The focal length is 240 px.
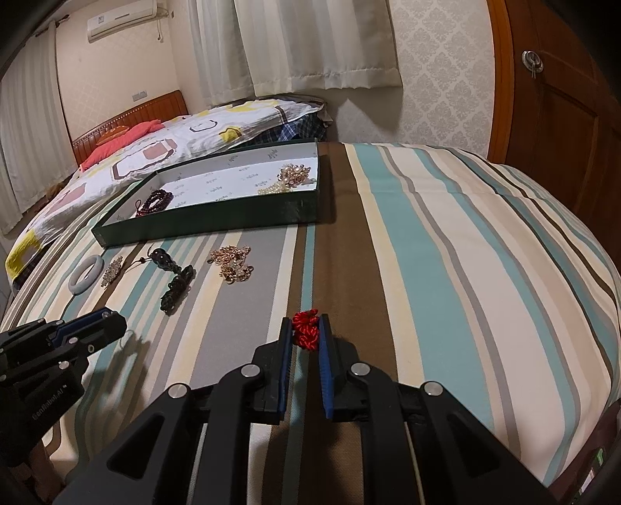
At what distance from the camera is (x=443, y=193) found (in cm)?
25.3

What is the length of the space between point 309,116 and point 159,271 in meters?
0.937

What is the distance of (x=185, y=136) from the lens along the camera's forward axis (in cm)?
73.4

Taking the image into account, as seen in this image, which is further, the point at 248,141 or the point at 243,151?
the point at 248,141

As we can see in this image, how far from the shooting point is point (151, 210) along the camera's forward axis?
0.980 feet

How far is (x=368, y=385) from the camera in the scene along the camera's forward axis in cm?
6.5

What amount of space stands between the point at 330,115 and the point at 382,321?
1064mm

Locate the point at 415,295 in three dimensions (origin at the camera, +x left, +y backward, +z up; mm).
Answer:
(-78, -152, -20)

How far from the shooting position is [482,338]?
11.7 cm

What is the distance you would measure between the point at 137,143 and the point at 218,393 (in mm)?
1700

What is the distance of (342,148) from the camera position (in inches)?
15.04

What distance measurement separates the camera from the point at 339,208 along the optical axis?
0.244m

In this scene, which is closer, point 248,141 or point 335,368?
point 335,368

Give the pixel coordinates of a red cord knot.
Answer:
[306, 329]

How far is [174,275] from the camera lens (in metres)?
0.199

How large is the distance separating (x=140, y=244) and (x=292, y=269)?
21.1cm

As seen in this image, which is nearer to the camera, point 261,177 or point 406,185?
point 406,185

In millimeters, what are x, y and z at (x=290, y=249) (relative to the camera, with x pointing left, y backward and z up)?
(11, -205, 14)
